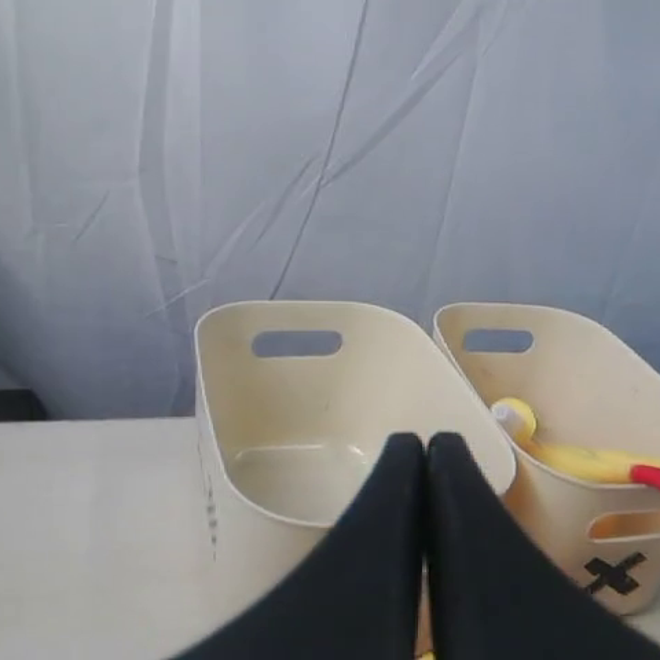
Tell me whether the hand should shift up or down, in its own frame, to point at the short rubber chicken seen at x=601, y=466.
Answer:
To aim directly at the short rubber chicken seen at x=601, y=466, the end effector must shift, in its own frame, down.
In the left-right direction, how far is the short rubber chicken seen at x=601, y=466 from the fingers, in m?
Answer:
The left-right offset of the short rubber chicken seen at x=601, y=466 with respect to the end effector is 0.119 metres to the right.
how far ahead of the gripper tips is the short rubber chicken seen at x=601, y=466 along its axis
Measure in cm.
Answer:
Ignoring sideways offset, the short rubber chicken seen at x=601, y=466 is ahead of the fingertips along the gripper's pointing direction by 28.5 centimetres.
